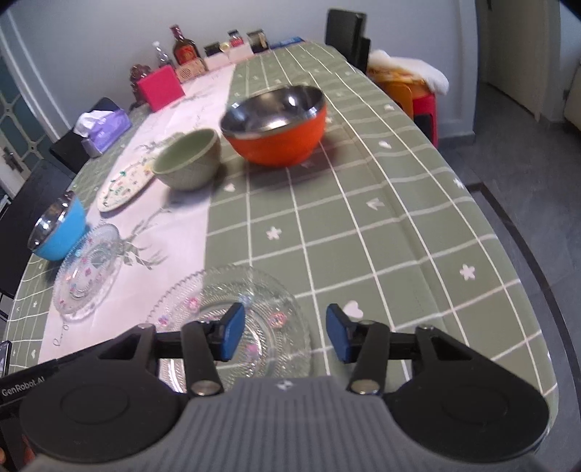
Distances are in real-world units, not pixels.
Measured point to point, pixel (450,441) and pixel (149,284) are 0.29 meters apart.
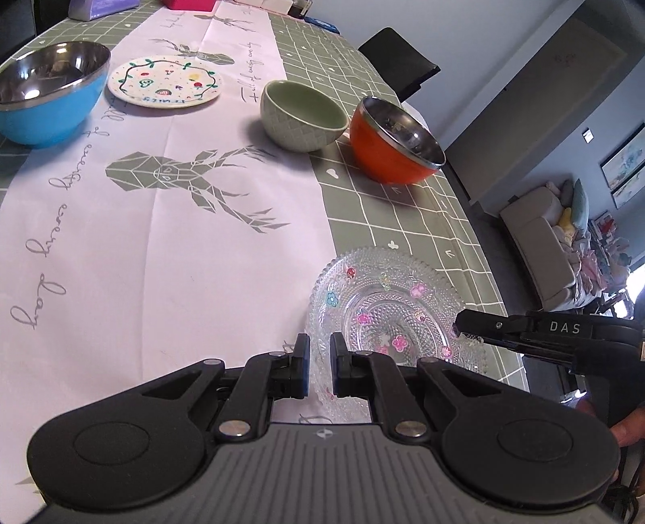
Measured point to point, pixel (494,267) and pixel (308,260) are 2.21 meters apart.
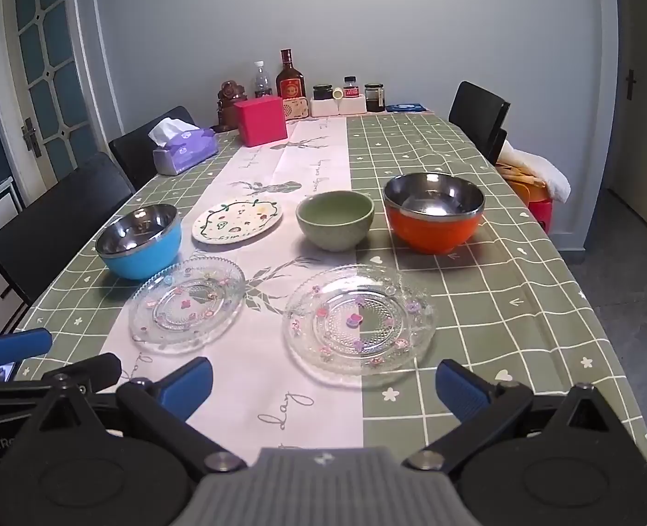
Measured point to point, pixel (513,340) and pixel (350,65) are 1.12 meters apart.
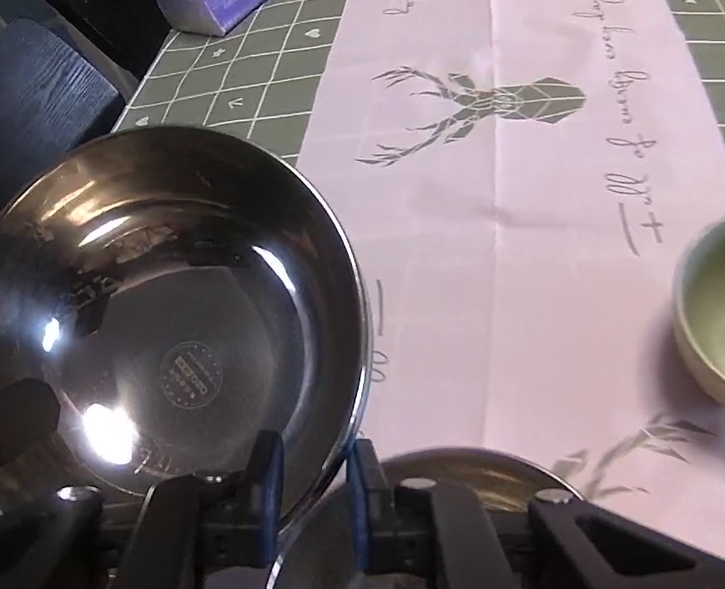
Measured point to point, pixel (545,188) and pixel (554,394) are 0.14 meters apart.
